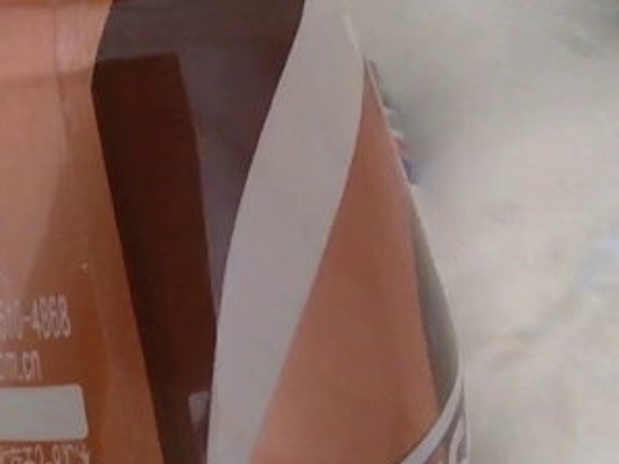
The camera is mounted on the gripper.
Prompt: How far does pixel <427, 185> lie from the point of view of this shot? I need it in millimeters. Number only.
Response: 283

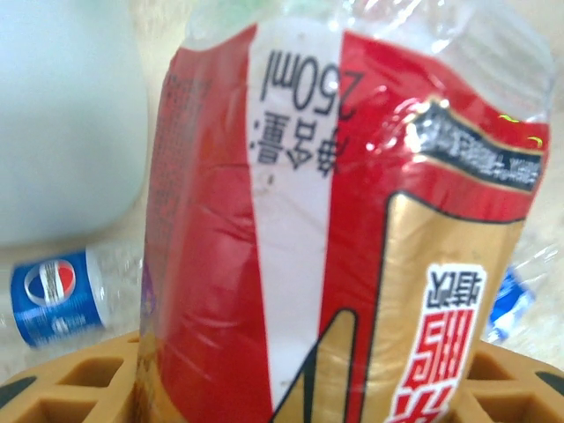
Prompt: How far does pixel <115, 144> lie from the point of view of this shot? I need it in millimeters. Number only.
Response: 224

